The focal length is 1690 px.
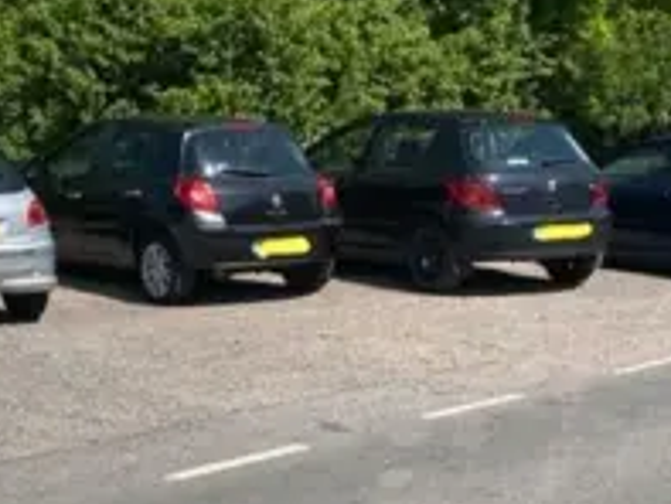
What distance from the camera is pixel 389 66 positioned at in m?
19.6

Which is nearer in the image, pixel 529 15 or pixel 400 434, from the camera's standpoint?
pixel 400 434

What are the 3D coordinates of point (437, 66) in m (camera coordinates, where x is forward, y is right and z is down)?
(20.14, 1.21, -2.20)

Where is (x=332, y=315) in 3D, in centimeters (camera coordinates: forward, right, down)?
(1336, -3, 50)

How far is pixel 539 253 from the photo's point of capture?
14.5 metres

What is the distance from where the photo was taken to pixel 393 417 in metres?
9.35

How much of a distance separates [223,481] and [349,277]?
8166mm

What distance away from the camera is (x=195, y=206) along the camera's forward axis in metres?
13.4

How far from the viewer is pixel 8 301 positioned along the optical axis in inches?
500

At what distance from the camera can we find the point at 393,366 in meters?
11.1

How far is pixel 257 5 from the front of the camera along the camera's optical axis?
17551mm

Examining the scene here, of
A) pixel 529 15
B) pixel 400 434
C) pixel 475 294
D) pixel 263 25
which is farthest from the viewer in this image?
pixel 529 15

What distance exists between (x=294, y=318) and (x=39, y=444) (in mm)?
4739

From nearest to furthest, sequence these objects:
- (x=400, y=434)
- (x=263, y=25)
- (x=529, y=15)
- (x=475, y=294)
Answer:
(x=400, y=434) < (x=475, y=294) < (x=263, y=25) < (x=529, y=15)

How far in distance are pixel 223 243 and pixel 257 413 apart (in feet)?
13.5

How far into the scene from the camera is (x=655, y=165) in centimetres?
1668

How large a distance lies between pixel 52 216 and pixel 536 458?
7.63 meters

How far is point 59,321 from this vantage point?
1276 cm

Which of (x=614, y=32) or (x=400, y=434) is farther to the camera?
(x=614, y=32)

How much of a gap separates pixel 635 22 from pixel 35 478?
16910mm

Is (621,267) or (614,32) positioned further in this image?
(614,32)

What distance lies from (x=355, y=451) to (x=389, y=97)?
11.5 metres

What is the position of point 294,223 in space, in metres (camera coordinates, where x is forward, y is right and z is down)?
(13.83, -0.34, -0.24)
